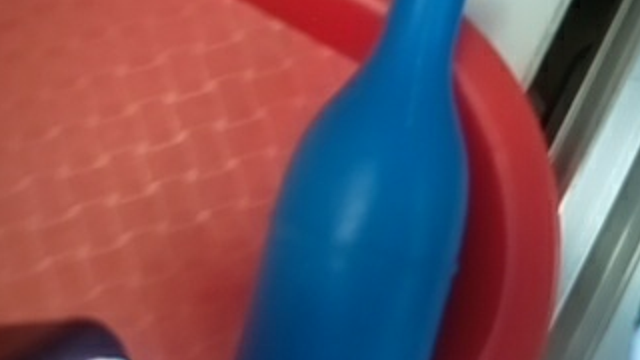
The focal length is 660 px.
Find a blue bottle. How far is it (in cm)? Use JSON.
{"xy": [357, 281], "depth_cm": 10.1}
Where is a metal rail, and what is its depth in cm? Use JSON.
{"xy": [637, 239], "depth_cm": 13.0}
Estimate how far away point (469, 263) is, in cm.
12.1
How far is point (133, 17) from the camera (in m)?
0.135
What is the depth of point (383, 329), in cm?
10.1
